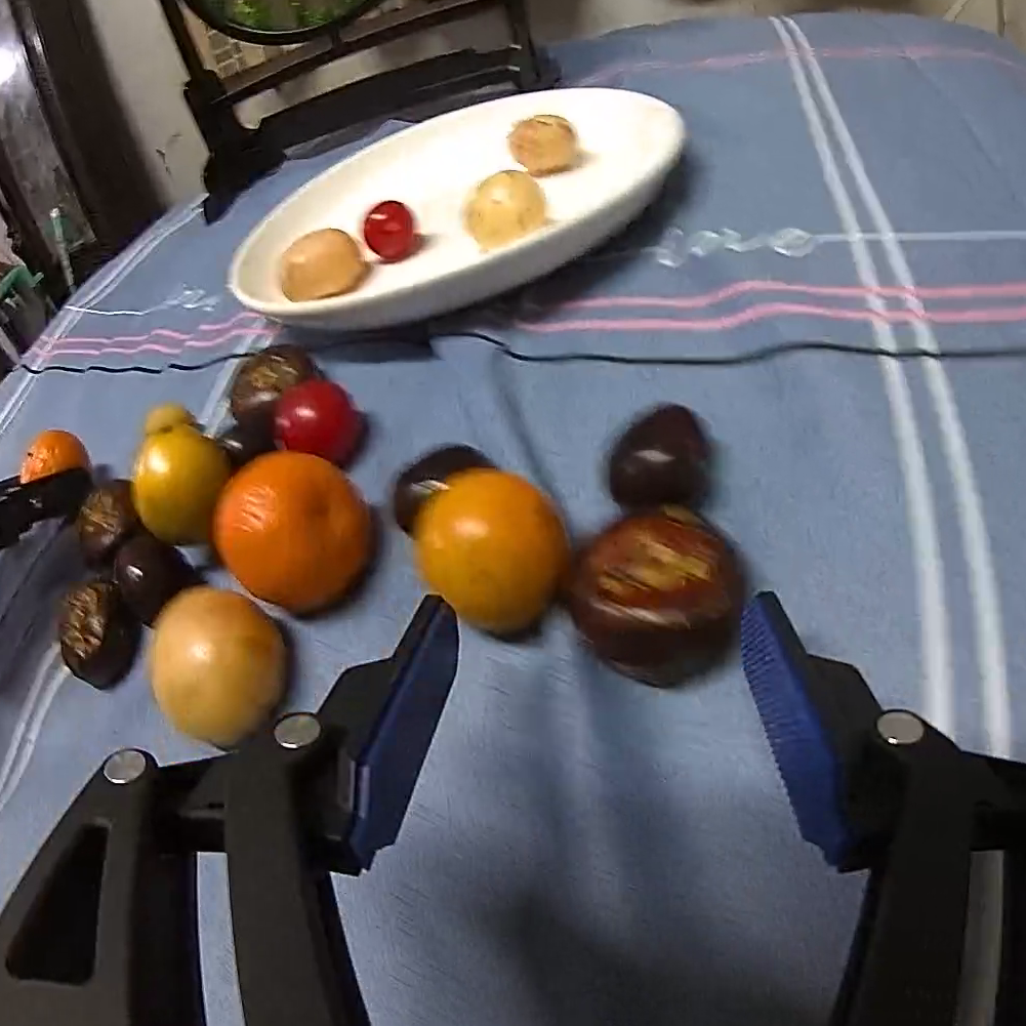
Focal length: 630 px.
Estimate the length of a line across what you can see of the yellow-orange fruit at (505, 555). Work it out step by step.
Actual size ≈ 3.9 cm
Endpoints: (416, 507), (559, 585)
Size in pixels = sqrt((559 - 416)^2 + (585 - 507)^2) = 163 px
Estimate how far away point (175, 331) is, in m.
0.34
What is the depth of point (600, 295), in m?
0.25
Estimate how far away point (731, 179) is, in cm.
28.6
